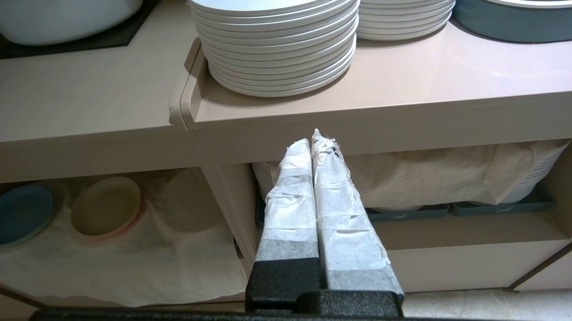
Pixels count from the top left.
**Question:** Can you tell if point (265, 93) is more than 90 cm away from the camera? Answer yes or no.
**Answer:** No

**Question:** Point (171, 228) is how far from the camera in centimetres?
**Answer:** It's about 76 cm away.

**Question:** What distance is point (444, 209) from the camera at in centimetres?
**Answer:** I'd estimate 77 cm.

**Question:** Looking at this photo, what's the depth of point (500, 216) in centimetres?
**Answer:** Estimated at 80 cm.

